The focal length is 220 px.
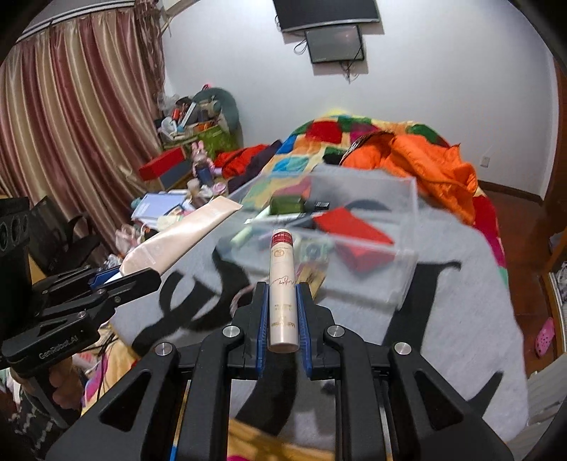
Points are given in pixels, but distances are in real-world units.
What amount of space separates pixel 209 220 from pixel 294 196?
198 millimetres

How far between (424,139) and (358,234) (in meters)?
0.438

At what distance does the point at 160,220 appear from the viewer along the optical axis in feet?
2.753

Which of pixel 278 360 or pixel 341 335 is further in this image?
pixel 278 360

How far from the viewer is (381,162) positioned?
0.495 metres

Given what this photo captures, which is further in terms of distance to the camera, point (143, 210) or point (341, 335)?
point (143, 210)

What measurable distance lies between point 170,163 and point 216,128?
2.377 feet

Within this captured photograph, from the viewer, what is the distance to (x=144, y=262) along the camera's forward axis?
0.149 meters

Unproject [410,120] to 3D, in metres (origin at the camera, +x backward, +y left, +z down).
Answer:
(-1.293, -1.008, -0.888)

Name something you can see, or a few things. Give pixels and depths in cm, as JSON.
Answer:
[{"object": "slim cream bottle", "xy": [282, 284], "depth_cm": 11.5}]

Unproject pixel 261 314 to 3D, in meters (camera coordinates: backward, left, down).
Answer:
(-0.090, 0.008, 0.034)

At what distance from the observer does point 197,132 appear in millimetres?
1586

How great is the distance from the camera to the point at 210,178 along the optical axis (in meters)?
1.211

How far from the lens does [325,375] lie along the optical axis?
0.067 metres

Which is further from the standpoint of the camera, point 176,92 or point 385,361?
point 176,92

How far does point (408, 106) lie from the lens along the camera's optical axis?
1.232 meters

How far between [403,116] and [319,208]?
157.1cm

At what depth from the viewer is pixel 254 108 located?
1706 millimetres
